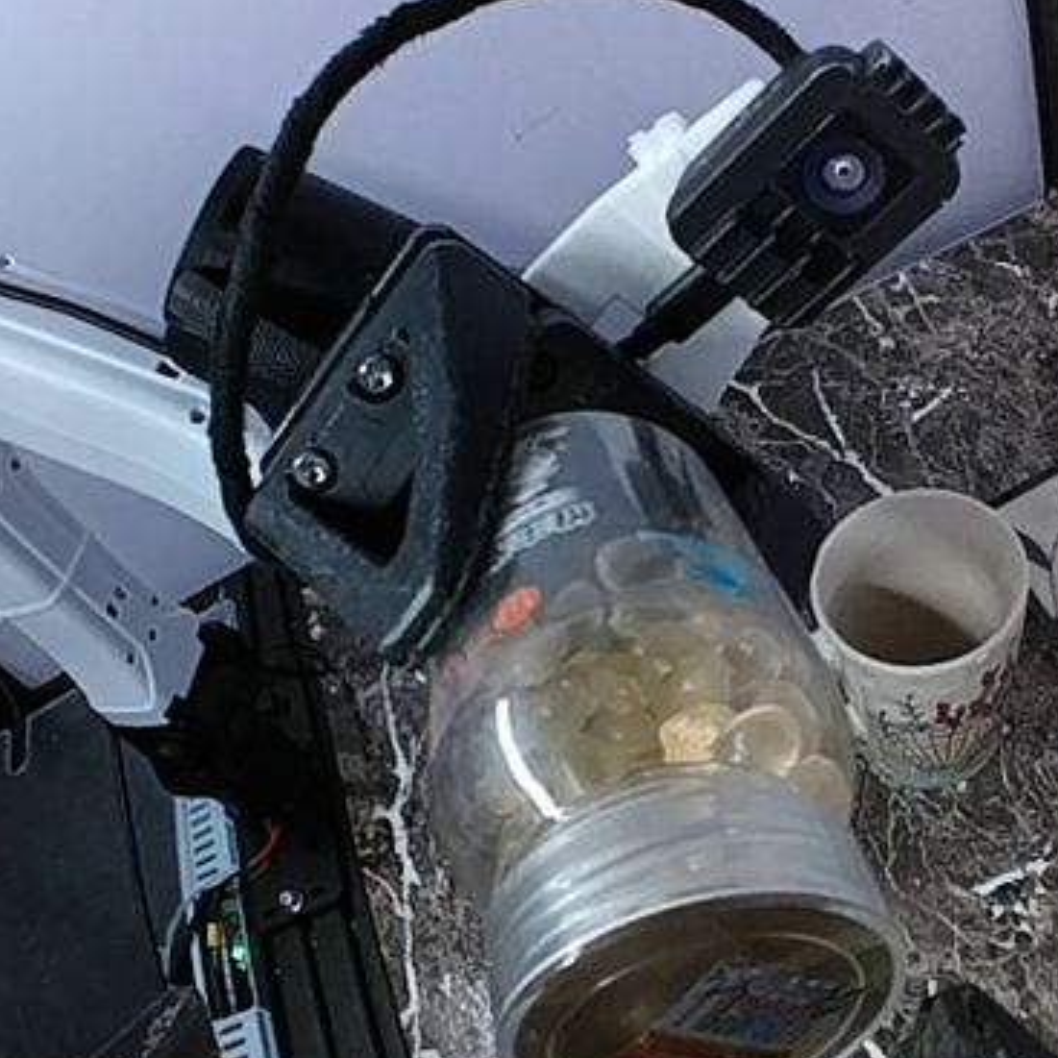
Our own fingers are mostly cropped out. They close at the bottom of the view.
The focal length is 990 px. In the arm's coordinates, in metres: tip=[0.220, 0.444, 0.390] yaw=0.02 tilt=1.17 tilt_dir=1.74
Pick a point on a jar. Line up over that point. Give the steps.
Jar: pixel (650, 837)
Spot straight below the gripper: (570, 1047)
Offset right in the picture ≈ 0.015 m
Offset up in the picture ≈ 0.013 m
Picture right, in the arm's axes = (cos(yaw), sin(yaw)) = (cos(0.02), sin(0.02)) = (1.000, 0.020)
Picture up, in the arm's axes = (-sin(yaw), cos(yaw)) = (-0.020, 1.000)
Move = offset right · picture right + offset up · picture up = 0.015 · (1.000, 0.020) + 0.013 · (-0.020, 1.000) = (0.015, 0.013) m
New position = tip + move = (0.220, 0.444) + (0.015, 0.013) = (0.235, 0.457) m
Length of the move = √(0.015² + 0.013²) = 0.01985 m
Lined up already (within 0.02 m)? 0.01985 < 0.02, so yes
